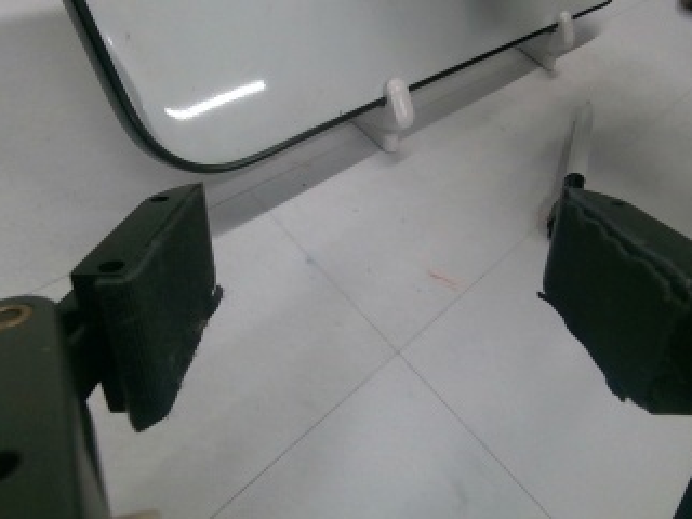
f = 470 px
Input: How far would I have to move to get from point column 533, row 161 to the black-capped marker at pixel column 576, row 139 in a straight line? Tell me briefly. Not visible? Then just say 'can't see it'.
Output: Estimated: 3.6 cm.
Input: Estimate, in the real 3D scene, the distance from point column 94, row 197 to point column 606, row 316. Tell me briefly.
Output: Roughly 17.6 cm in a straight line.
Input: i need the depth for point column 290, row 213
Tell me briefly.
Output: Maybe 19.9 cm.
